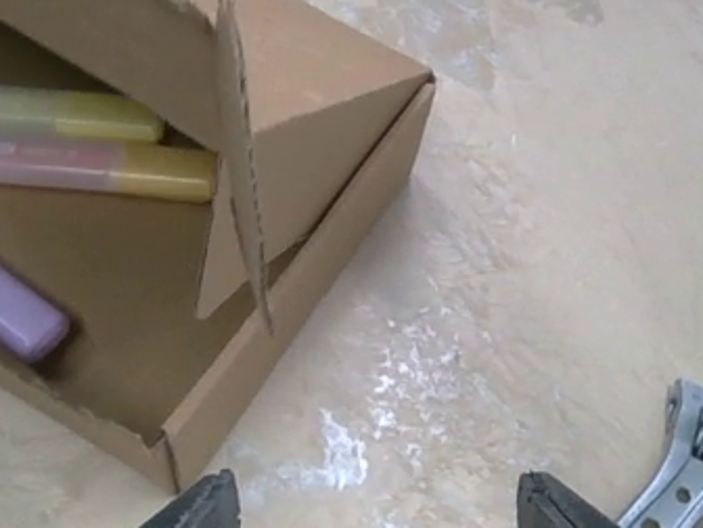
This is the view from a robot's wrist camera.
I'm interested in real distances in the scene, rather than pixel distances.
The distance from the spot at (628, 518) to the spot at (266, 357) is 153 mm.
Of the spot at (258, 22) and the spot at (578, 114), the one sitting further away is the spot at (578, 114).
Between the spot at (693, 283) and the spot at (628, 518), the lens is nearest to the spot at (628, 518).
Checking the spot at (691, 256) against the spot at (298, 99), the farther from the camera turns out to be the spot at (691, 256).
